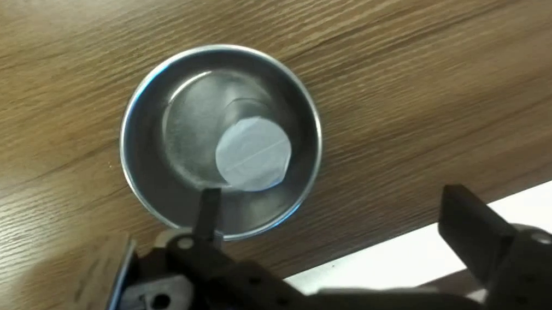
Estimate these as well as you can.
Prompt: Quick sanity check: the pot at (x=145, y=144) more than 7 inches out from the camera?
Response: Yes

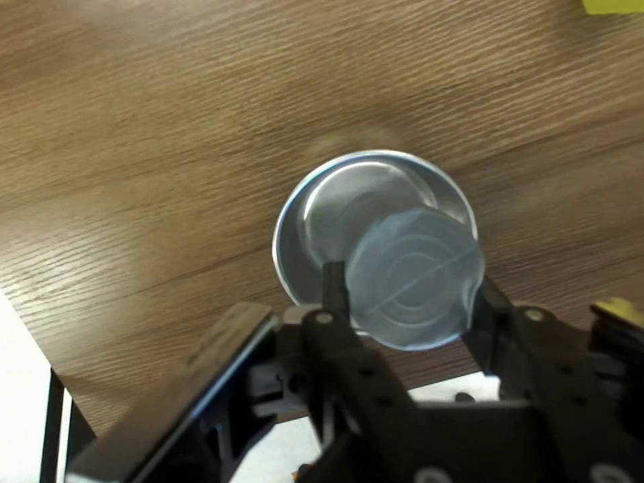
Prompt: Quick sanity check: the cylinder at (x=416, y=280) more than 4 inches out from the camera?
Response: Yes

